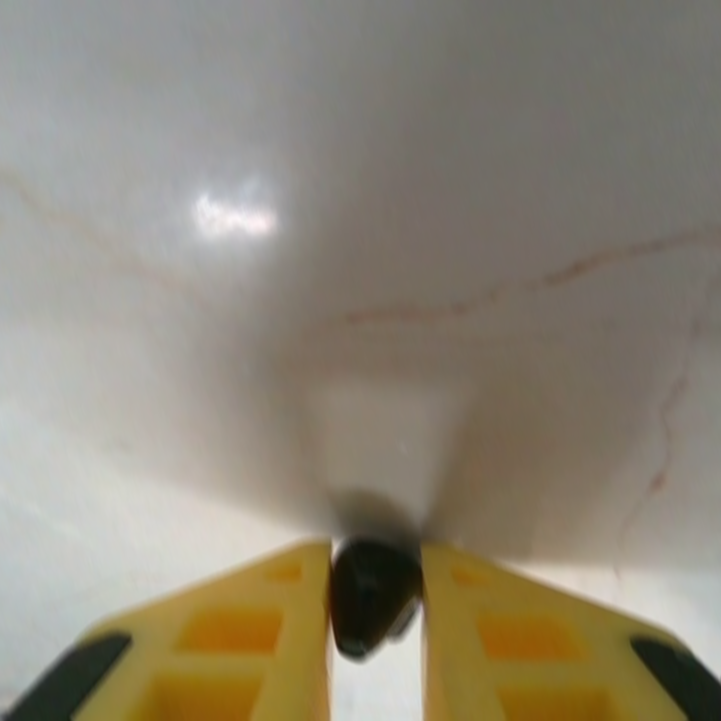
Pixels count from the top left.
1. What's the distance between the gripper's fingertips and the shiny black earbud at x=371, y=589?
The Euclidean distance from the gripper fingertips to the shiny black earbud at x=371, y=589 is 0.4 inches.
